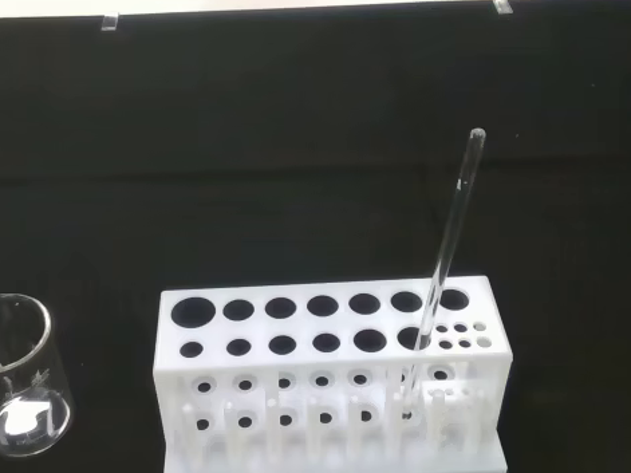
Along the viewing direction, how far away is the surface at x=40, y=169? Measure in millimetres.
Estimated at 813 mm.

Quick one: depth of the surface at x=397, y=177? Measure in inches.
I'd estimate 32 in.

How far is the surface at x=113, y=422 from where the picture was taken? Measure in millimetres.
I'd say 592 mm.

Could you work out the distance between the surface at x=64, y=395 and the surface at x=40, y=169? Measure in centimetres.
Somewhere around 31 cm.

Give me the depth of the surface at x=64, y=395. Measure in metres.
It's about 0.58 m away.

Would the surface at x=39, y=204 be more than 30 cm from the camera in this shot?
Yes.

